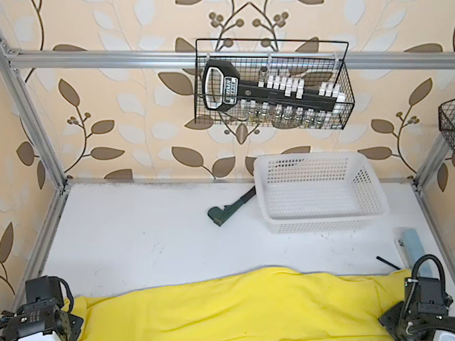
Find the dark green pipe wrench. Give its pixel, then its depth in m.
(218, 215), 1.128 m
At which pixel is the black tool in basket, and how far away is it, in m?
(224, 88), 0.866 m
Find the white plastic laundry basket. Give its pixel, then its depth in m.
(317, 192), 1.207 m
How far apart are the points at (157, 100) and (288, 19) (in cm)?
39.3
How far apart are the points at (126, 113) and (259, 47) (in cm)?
40.8
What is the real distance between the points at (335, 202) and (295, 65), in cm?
44.4
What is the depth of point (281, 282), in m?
0.965
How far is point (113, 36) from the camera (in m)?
0.905
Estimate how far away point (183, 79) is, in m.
0.987
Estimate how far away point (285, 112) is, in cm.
90.2
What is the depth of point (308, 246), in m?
1.069
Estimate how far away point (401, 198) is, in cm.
121.5
